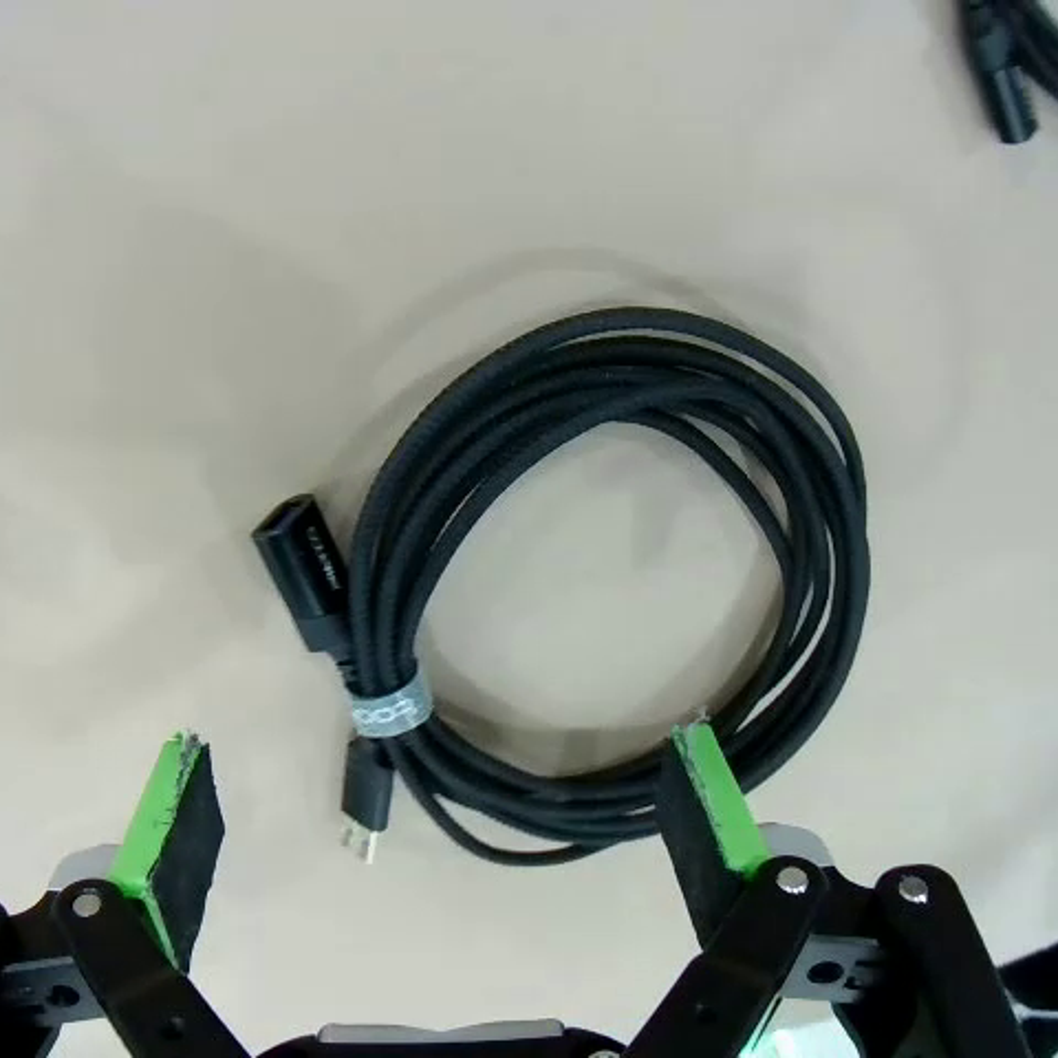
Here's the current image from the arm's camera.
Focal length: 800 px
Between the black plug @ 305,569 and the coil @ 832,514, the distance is 0.12 metres.
